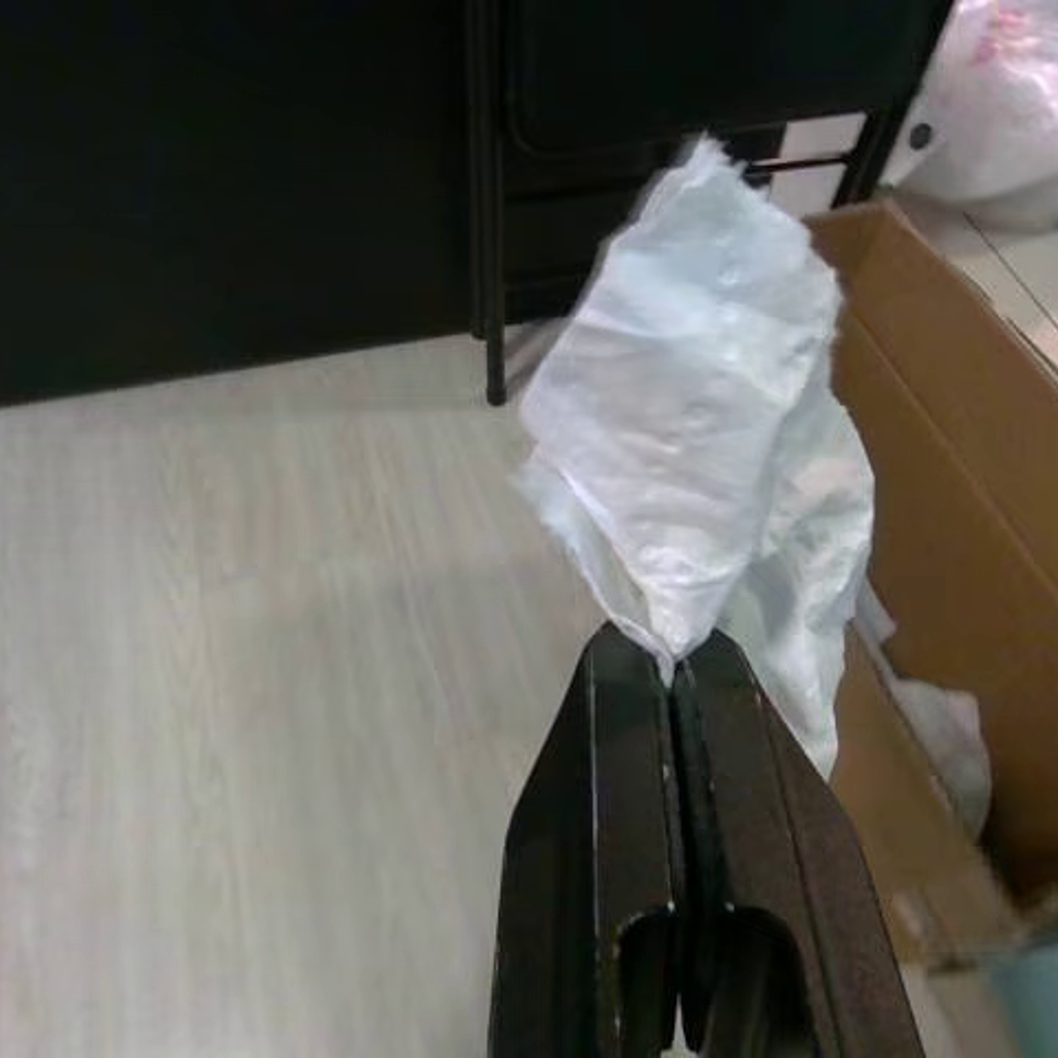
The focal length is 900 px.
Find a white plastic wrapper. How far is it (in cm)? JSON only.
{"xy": [699, 474], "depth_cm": 10.0}
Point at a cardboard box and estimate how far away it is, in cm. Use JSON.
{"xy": [1043, 589], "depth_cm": 56.9}
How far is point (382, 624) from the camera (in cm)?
87.6
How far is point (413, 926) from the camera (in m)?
0.733
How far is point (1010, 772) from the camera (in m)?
0.636
